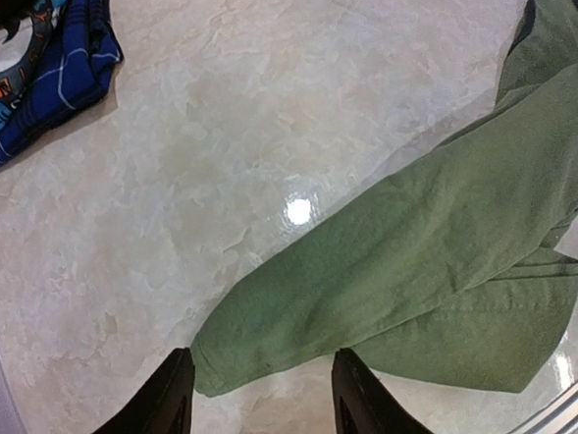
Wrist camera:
How far should you strafe to line up with the cloth at (437, 276)? Answer in millimeters.
Answer: Right 119 mm
How far into the scene is the cloth at (437, 276), counting from the camera? Answer in millimeters.
Answer: Roughly 202 mm
